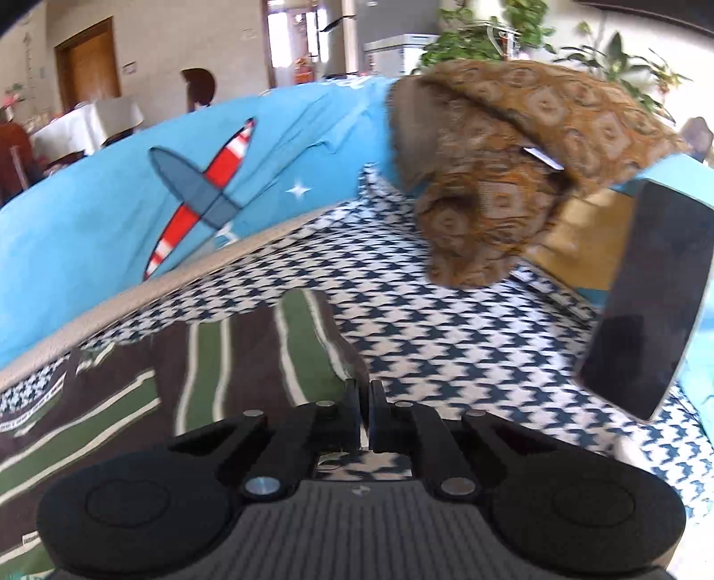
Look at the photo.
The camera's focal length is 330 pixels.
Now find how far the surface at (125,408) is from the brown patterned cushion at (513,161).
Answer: Straight line: 33.1 centimeters.
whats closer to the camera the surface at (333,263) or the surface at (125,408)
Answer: the surface at (125,408)
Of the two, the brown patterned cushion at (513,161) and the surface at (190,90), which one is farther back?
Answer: Probably the surface at (190,90).
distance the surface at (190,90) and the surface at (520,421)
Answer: My estimate is 246.3 centimeters.
